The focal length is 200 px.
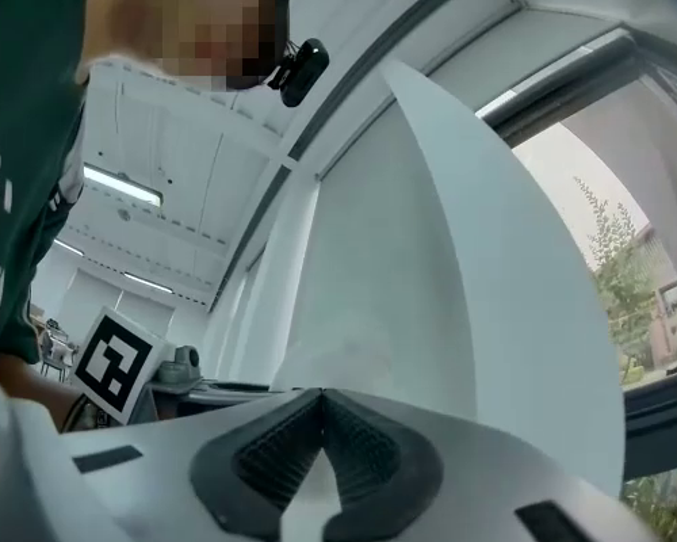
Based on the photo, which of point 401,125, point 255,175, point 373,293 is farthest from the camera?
point 255,175

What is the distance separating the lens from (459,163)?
0.657 feet

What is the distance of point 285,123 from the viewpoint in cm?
134.2

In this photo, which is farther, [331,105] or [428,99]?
[331,105]

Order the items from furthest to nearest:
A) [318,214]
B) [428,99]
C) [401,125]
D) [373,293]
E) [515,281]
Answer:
[318,214], [401,125], [373,293], [428,99], [515,281]

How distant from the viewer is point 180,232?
226.9cm

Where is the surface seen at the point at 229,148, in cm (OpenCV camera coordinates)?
(-92.0, -106.6, 148.2)

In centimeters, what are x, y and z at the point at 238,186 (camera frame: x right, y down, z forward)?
(-97.7, -85.1, 182.4)

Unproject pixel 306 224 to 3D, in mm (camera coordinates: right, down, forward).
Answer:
(-185, -275, 1175)

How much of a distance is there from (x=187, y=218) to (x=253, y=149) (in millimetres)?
1395

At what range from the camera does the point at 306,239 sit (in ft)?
3.702

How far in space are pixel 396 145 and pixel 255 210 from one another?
1542 mm

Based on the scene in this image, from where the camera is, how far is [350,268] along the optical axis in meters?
0.680

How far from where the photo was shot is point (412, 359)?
366mm

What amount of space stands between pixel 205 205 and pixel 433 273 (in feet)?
8.034

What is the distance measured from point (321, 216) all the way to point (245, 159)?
1103mm

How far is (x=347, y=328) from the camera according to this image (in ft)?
1.848

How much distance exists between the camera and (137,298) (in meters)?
3.927

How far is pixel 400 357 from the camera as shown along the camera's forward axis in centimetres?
39.0

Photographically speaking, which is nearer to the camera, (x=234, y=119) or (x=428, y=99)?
(x=428, y=99)

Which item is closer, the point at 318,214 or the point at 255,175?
the point at 318,214

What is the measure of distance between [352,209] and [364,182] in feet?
0.444

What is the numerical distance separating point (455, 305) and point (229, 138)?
193.4 cm
